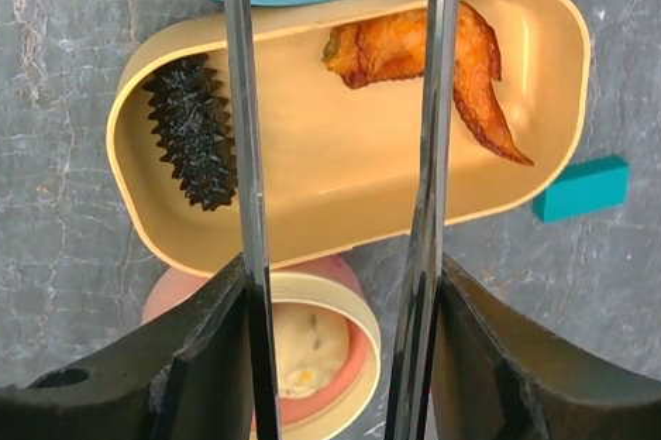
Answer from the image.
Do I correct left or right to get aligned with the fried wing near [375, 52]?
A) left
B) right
B)

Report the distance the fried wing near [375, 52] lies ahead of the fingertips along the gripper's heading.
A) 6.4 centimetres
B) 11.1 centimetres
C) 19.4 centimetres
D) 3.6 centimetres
B)

